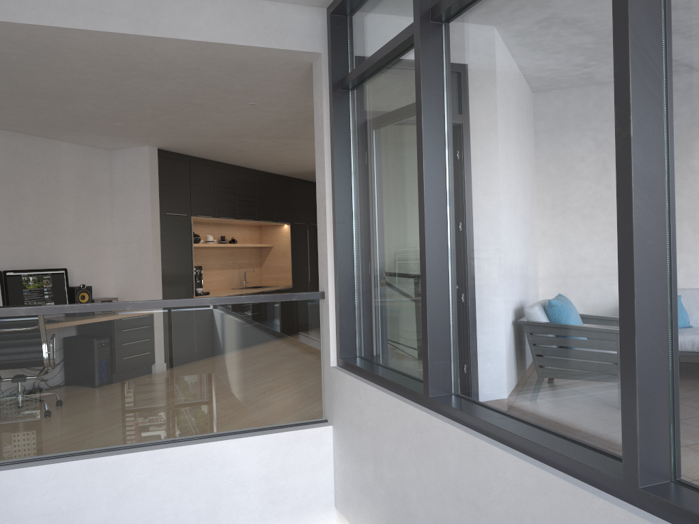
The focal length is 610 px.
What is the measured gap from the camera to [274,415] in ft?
13.2

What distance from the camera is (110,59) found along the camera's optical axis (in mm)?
4044

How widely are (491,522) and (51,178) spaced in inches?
237

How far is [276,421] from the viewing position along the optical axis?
4.04 metres

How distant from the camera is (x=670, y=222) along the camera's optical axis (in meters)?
1.75

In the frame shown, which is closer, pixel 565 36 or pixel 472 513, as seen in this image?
pixel 565 36

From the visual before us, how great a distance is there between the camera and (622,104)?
1.75 m

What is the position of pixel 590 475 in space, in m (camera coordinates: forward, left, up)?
(1.91, -0.76, -0.68)

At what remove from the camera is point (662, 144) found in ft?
5.78

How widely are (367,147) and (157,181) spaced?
424 cm

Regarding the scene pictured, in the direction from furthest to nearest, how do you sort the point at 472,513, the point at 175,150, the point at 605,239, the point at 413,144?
1. the point at 175,150
2. the point at 413,144
3. the point at 472,513
4. the point at 605,239

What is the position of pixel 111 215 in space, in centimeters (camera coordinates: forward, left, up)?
(739, 290, 57)

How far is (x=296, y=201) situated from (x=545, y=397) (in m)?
8.47

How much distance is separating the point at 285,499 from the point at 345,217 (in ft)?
6.22

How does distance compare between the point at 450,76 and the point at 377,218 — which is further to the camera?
the point at 377,218

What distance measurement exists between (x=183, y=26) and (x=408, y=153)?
165 centimetres

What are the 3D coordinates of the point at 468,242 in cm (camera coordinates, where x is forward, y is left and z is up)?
(275, -54, 9)

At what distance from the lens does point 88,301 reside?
21.9ft

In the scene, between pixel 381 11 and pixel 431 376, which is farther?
pixel 381 11

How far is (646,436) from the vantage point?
5.72 ft

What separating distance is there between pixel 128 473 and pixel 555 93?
10.3 feet

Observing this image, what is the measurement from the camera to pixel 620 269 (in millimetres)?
1769

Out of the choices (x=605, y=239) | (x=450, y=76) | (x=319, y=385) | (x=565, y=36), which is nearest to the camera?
(x=605, y=239)
